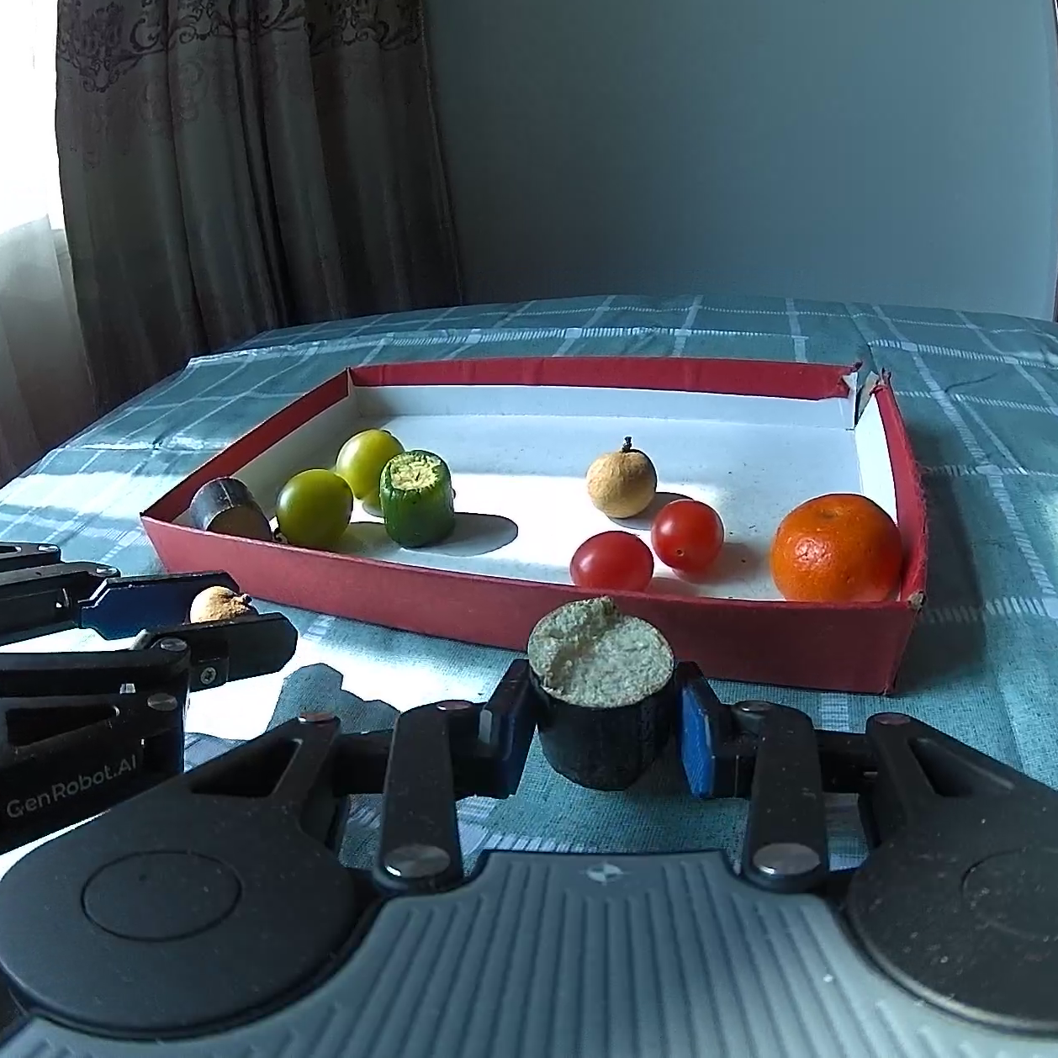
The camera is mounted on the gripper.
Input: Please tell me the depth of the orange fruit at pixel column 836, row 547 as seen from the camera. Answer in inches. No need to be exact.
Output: 7 in.
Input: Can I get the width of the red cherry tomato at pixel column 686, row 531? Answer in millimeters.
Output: 26 mm.
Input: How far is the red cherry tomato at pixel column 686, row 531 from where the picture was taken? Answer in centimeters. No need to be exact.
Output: 22 cm.
